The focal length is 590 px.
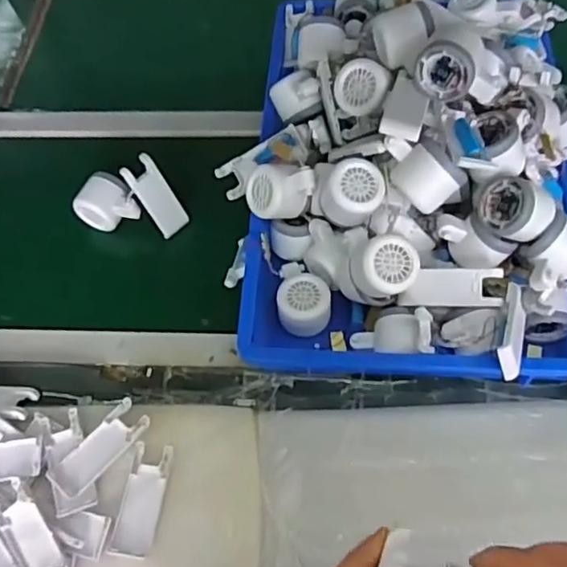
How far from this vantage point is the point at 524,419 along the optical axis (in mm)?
577

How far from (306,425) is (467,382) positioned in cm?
17.7

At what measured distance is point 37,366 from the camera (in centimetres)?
66.9

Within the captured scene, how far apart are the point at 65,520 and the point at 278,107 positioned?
50.7 cm

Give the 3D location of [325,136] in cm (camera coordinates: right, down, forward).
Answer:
(5.0, -17.3, 69.1)

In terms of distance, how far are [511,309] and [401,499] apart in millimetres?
215

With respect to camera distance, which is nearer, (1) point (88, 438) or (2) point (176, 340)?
(1) point (88, 438)

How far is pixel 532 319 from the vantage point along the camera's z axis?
1.960 feet

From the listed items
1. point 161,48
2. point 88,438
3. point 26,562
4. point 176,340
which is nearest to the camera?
point 26,562

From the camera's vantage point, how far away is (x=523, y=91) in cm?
60.3

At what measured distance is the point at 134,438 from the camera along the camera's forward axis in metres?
0.60

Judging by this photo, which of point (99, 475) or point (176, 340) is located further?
point (176, 340)

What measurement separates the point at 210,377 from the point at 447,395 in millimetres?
257

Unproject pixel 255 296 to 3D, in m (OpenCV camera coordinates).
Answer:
(-0.029, 0.014, 0.614)

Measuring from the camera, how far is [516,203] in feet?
1.83

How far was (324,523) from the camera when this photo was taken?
56.7 centimetres

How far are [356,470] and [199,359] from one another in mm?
210

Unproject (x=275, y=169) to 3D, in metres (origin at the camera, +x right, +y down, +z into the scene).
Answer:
(-0.008, -0.122, 0.629)

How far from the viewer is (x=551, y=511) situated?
1.826 feet

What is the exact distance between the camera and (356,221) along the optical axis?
0.61 metres

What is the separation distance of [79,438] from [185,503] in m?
0.13

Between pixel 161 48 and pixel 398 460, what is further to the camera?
pixel 161 48

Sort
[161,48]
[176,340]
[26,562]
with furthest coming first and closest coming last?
1. [161,48]
2. [176,340]
3. [26,562]
